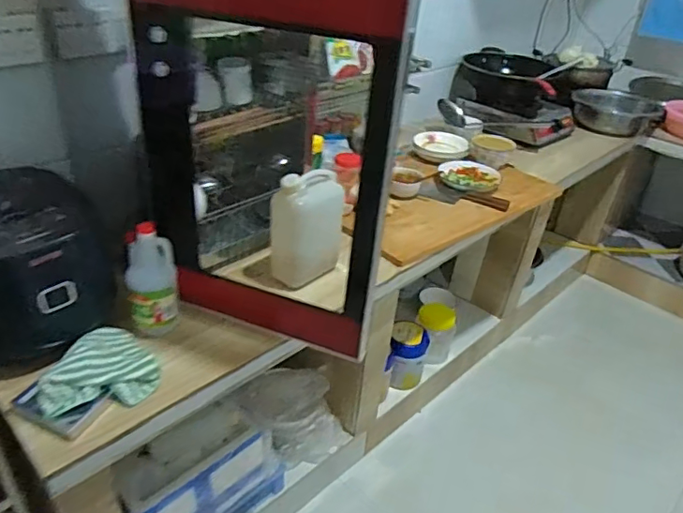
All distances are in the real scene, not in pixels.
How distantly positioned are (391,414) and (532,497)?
0.46m

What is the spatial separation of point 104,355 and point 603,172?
1.86m

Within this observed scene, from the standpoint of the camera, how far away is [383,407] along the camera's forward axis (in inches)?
61.50

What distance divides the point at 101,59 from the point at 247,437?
2.817 feet

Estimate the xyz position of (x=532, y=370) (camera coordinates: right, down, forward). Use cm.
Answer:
(73.3, 44.2, 211.0)

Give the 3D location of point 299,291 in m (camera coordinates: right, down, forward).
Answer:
(-0.089, 0.072, 1.112)

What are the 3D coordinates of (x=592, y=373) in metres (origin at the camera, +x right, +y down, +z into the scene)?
(0.941, 0.442, 2.075)

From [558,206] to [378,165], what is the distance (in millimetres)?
1783

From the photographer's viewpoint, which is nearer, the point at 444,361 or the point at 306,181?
the point at 306,181

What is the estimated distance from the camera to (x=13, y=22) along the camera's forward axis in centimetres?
92.8

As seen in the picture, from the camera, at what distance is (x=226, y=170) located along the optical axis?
133.2 cm

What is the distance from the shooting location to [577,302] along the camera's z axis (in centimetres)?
209.3

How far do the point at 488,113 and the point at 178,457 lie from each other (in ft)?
5.12

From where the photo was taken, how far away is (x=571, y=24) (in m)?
2.26

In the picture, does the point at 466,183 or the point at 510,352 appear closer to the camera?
the point at 466,183

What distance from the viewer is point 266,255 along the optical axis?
1.13 metres

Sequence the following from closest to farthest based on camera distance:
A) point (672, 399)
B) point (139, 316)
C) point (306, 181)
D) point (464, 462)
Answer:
point (139, 316), point (306, 181), point (464, 462), point (672, 399)

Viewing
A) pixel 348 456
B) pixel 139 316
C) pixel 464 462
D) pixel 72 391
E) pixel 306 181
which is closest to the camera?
pixel 72 391

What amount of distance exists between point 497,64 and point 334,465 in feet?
4.74

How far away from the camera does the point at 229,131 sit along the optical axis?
106.2 cm

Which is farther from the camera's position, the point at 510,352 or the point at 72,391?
the point at 510,352

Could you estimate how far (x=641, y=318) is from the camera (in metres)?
2.05

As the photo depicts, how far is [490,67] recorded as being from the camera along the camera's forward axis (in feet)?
6.37
